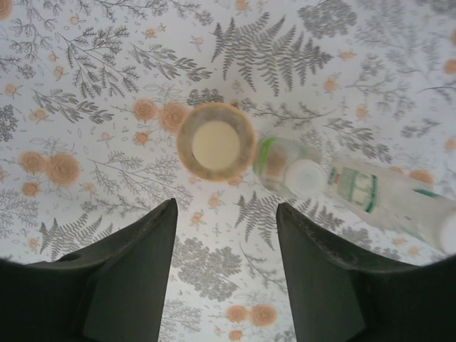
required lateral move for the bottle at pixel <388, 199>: right
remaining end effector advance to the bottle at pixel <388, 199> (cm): 6
